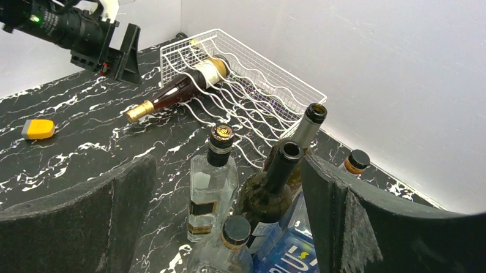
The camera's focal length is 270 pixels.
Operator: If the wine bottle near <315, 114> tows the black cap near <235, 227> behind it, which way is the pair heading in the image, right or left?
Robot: right
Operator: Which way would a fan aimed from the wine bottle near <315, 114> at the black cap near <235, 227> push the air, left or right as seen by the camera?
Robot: left
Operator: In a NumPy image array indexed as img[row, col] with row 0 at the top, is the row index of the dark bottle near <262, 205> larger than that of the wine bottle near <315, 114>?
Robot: yes
